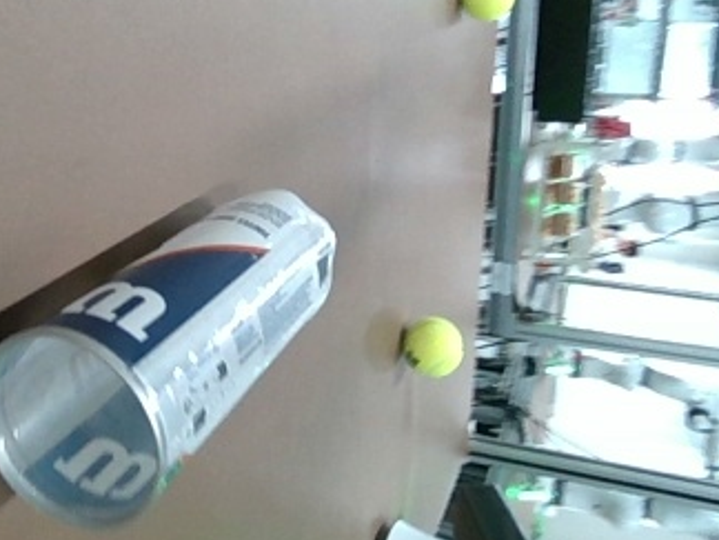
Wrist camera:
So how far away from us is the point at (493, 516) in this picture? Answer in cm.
14.3 cm
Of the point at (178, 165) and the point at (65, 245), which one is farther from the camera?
the point at (178, 165)
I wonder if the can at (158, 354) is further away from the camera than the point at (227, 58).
no
